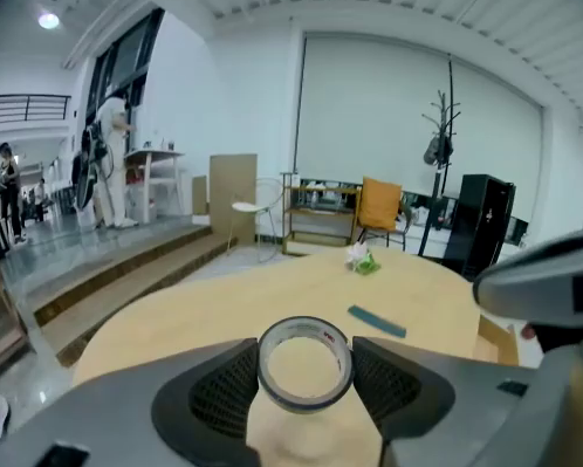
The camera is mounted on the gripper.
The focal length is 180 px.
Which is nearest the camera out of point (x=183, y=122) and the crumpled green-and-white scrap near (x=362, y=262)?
The crumpled green-and-white scrap near (x=362, y=262)
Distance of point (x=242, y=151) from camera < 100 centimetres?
Nope
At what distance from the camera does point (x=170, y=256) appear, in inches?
Approx. 54.7 inches
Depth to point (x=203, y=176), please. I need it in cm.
Approx. 211.2 centimetres
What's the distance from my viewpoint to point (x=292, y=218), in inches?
Approx. 79.2 inches
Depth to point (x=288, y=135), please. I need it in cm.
Approx. 177.7 centimetres
